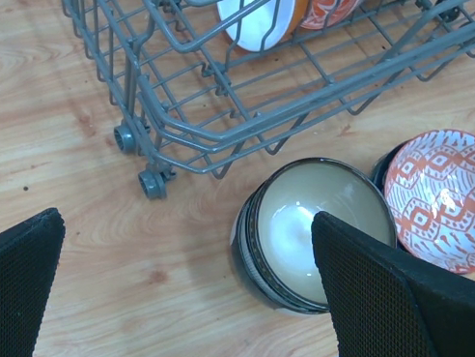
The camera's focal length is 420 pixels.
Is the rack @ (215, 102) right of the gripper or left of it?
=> Right
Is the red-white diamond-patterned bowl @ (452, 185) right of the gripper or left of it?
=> Right
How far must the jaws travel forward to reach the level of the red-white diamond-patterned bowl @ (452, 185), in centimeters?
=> 15.2 centimeters
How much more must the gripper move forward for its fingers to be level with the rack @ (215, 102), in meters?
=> 0.264 meters
